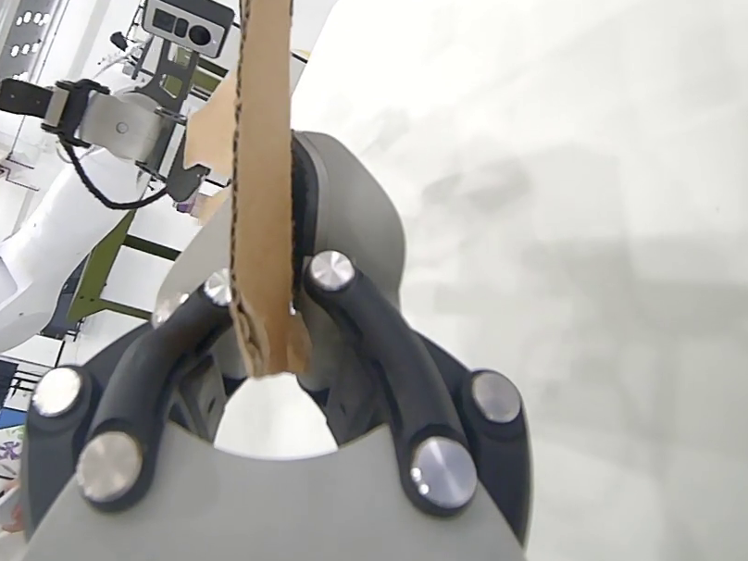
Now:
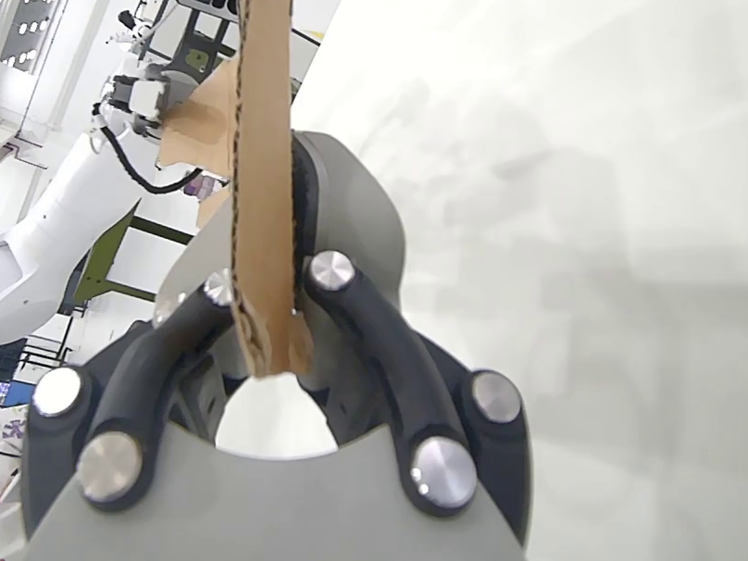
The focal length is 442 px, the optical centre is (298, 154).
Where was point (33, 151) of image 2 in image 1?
[25, 173]
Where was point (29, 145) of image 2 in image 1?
[20, 167]
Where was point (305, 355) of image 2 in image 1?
on the gripper
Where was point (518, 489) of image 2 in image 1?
on the gripper
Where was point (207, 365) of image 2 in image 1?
on the gripper
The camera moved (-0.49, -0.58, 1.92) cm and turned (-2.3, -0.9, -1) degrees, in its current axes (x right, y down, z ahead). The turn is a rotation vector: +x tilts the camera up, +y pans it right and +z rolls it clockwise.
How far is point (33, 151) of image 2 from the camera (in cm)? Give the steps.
Match in image 1: (25, 173)
Lens distortion: small
With the camera's turn undone = (25, 173) rotated by (2.3, 0.9, 1) degrees = (35, 150)
Shift in x = 35 - 33 = 2 px, too small to triangulate
Estimated depth ~ 569.5 cm
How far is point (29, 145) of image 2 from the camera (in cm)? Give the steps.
Match in image 1: (20, 167)
Lens distortion: small
With the camera's turn undone = (20, 167) rotated by (2.3, 0.9, 1) degrees = (30, 144)
Shift in x = 30 - 29 = 1 px, too small to triangulate
Estimated depth ~ 570.9 cm
